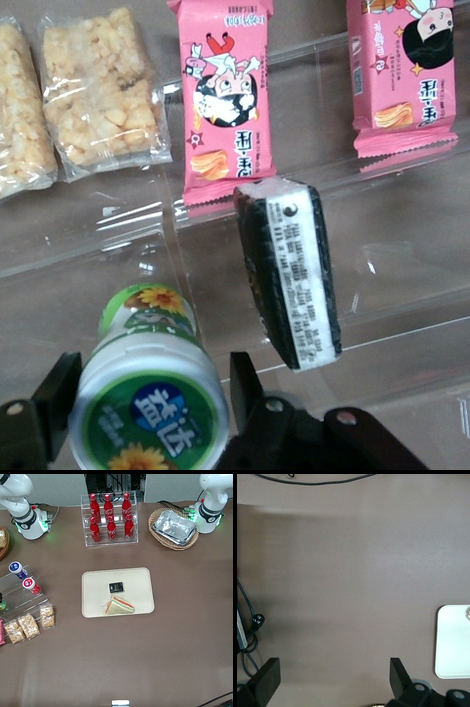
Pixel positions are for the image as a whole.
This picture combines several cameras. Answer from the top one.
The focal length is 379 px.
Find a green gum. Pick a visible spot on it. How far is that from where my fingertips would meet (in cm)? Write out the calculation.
Where the fingertips would meet: pixel (158, 365), depth ≈ 15.5 cm
Green gum: pixel (149, 411), depth ≈ 12.1 cm
Forward = object depth - fingertip depth = 12.1 - 15.5 = -3.4 cm
Right of the fingertips ≈ -0.1 cm
Down from the fingertips ≈ 0.3 cm
Distance = √(forward² + right² + down²) = √((-3.4)² + (-0.1)² + 0.3²) = 3.4 cm
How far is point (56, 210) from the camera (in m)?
0.278
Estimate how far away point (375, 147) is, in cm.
22.4
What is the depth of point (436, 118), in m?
0.212
